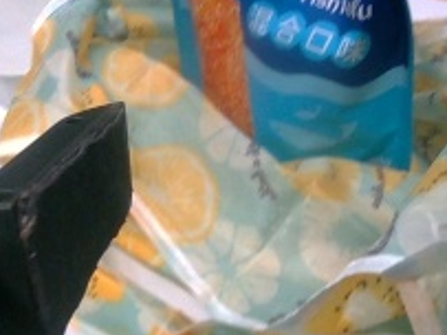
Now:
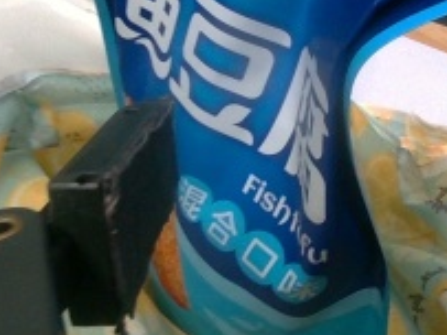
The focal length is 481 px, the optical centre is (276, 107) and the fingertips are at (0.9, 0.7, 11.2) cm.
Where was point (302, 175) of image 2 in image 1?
out of view
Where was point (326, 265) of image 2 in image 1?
[371, 22]
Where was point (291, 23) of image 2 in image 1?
out of view
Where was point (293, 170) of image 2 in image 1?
out of view
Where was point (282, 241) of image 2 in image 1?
[336, 22]
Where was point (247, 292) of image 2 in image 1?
[309, 75]
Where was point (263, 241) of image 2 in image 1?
[321, 27]
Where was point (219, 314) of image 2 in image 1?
[282, 118]
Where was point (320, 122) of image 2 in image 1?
out of view
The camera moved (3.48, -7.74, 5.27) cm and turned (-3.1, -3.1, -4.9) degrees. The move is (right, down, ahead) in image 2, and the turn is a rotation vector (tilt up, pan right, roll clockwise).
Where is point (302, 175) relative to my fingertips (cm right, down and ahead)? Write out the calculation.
Match in image 1: out of view, so can't triangulate
Depth by eye ≈ 11.8 cm
Right of the camera = (x − centre x) × depth / focal length = (302 − 276) × 11.8 / 481 = 0.6 cm
Down from the camera = (y − centre y) × depth / focal length = (175 − 107) × 11.8 / 481 = 1.7 cm
From the fingertips = (right, down, depth) − fingertips = (0.6, 1.7, 11.8) − (0.9, 0.7, 11.2) = (-0.3, 1.0, 0.6) cm
Between the fingers? maybe
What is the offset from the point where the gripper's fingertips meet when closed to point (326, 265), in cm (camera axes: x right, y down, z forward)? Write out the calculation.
Match in image 1: (371, 22)
Lens distortion: small
With the camera's turn undone = (371, 22) rotated by (3.1, 3.1, 4.9) degrees = (408, 3)
Shift in y = 3 − 265 = -262 px
Pixels from centre = 3 − 107 = -104 px
Depth = (focal length × move down − pixels from centre × move ahead) / shift = (481 × (-7.74) − (-104) × 5.27) / (-262) = (-3722.94 − (-548.08)) / (-262) = -3174.86 / (-262) = 12.1 cm
Right of the camera = (x − centre x) × depth / focal length = (326 − 276) × 12.1 / 481 = 1.3 cm
Down from the camera = (y − centre y) × depth / focal length = (265 − 107) × 12.1 / 481 = 4.0 cm
From the fingertips = (right, down, depth) − fingertips = (1.3, 4.0, 12.1) − (0.9, 0.7, 11.2) = (0.4, 3.3, 0.9) cm
Between the fingers? no
